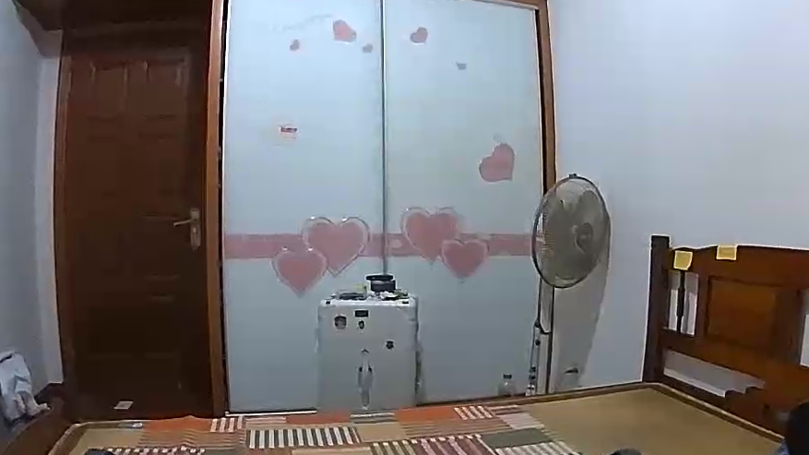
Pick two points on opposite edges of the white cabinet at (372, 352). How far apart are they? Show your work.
Real size ≈ 36.5 cm
Edge pixels: (317, 352), (417, 352)
Apparent size = 417 - 317 = 100 px
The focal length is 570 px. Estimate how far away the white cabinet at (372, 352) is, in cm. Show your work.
Depth = focal length · real size / apparent size = 570 · 36.5 / 100 = 208.1 cm
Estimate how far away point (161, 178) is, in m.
2.775
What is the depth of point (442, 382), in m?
2.520
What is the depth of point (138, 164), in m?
2.747
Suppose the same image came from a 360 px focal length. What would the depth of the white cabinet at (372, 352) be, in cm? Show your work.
Depth = focal length · real size / apparent size = 360 · 36.5 / 100 = 131.4 cm
